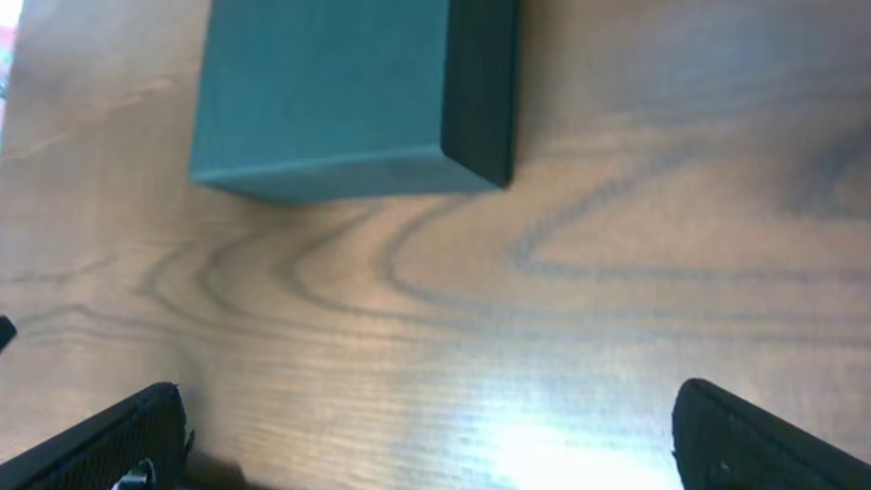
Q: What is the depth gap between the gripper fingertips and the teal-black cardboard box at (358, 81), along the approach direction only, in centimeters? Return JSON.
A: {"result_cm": 20.2}
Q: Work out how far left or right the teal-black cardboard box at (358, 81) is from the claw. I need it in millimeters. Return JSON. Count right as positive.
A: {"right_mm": -34}
